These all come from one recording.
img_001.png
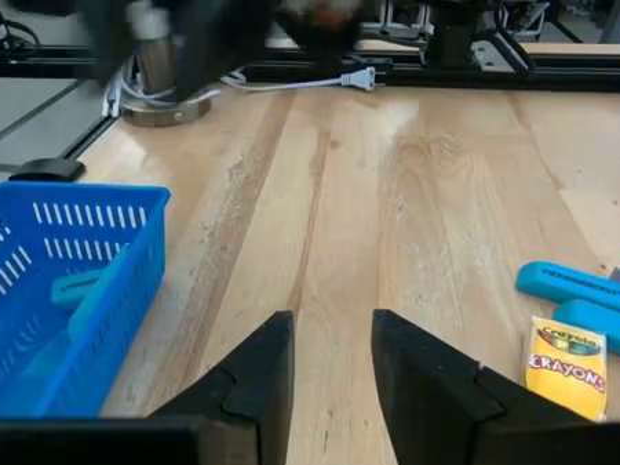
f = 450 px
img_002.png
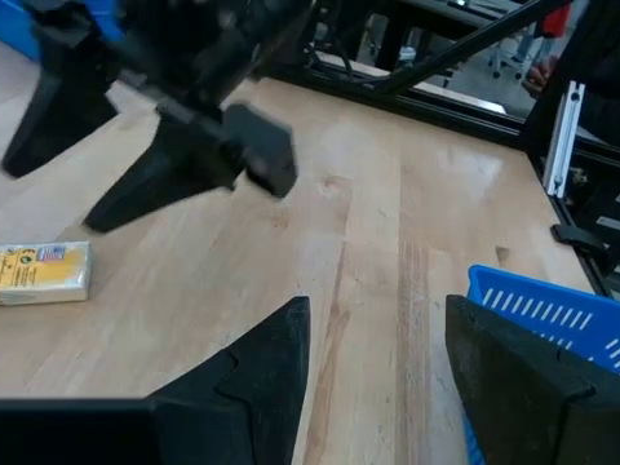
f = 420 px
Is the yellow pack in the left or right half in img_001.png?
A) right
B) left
A
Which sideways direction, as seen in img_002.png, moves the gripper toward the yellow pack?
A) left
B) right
A
